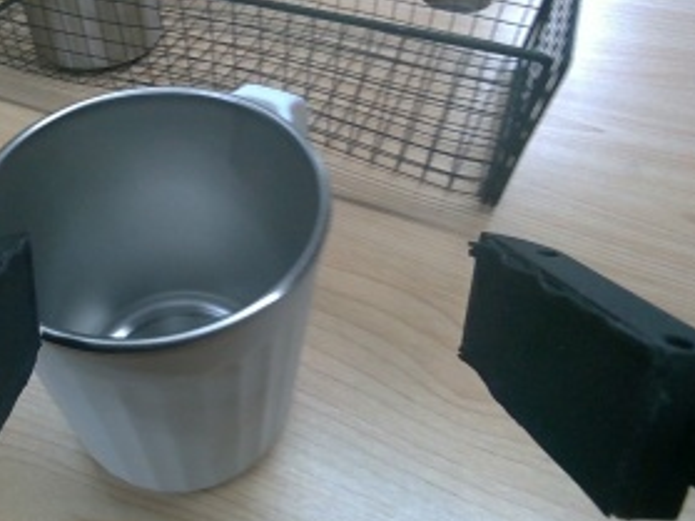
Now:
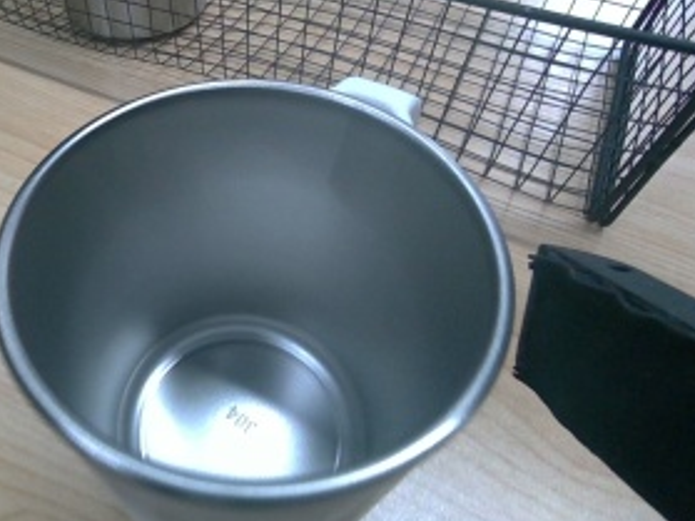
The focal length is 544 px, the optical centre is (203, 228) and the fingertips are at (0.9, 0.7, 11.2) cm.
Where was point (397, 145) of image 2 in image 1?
[269, 129]
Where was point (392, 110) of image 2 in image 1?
[274, 108]
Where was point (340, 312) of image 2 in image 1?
[254, 278]
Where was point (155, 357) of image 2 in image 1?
[112, 326]
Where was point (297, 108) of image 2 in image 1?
[197, 108]
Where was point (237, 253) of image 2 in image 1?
[166, 228]
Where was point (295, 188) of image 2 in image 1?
[204, 170]
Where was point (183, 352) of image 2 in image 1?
[135, 324]
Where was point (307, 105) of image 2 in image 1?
[205, 106]
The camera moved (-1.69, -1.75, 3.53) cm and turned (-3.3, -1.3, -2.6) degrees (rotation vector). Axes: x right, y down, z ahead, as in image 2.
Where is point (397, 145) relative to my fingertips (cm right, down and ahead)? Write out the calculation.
Same point in image 1: (269, 129)
Lens distortion: small
Without the rotation = (269, 129) rotated by (3.3, 1.3, 2.6) degrees = (288, 99)
Disparity in x = 288 - 397 = -109 px
Pixels from centre = 288 - 203 = 85 px
Depth = (focal length * move right - pixels from centre * move ahead) / disparity = (544 * (-1.69) - 85 * 3.53) / (-109) = (-919.36 - 300.05) / (-109) = -1219.41 / (-109) = 11.2 cm
Right of the camera = (x - centre x) * depth / focal length = (397 - 203) * 11.2 / 544 = 4.0 cm
Down from the camera = (y - centre y) * depth / focal length = (145 - 228) * 11.2 / 544 = -1.7 cm
From the fingertips = (right, down, depth) - fingertips = (4.0, -1.7, 11.2) - (0.9, 0.7, 11.2) = (3.1, -2.4, 0.0) cm
Between the fingers? no
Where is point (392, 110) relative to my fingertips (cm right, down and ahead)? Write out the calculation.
Same point in image 1: (274, 108)
Lens distortion: small
Without the rotation = (274, 108) rotated by (3.3, 1.3, 2.6) degrees = (294, 78)
Disparity in x = 294 - 392 = -98 px
Pixels from centre = 294 - 203 = 91 px
Depth = (focal length * move right - pixels from centre * move ahead) / disparity = (544 * (-1.69) - 91 * 3.53) / (-98) = (-919.36 - 321.23) / (-98) = -1240.59 / (-98) = 12.7 cm
Right of the camera = (x - centre x) * depth / focal length = (392 - 203) * 12.7 / 544 = 4.4 cm
Down from the camera = (y - centre y) * depth / focal length = (110 - 228) * 12.7 / 544 = -2.8 cm
From the fingertips = (right, down, depth) - fingertips = (4.4, -2.8, 12.7) - (0.9, 0.7, 11.2) = (3.5, -3.5, 1.5) cm
Between the fingers? no
